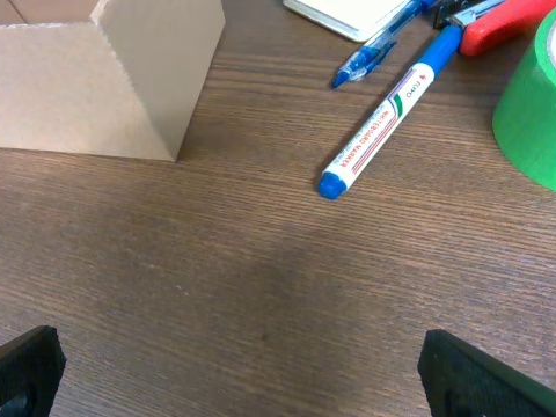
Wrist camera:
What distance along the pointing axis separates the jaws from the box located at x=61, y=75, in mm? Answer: 120 mm
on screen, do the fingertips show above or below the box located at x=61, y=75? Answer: below
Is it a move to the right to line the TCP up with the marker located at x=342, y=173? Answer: yes
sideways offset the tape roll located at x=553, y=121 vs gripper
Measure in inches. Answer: 5 in to the right
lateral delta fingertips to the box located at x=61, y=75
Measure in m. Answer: 0.09 m to the left
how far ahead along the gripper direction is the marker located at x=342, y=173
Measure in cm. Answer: 11 cm
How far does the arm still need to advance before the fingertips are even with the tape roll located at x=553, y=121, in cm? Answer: 9 cm
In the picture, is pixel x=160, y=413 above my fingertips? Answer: no
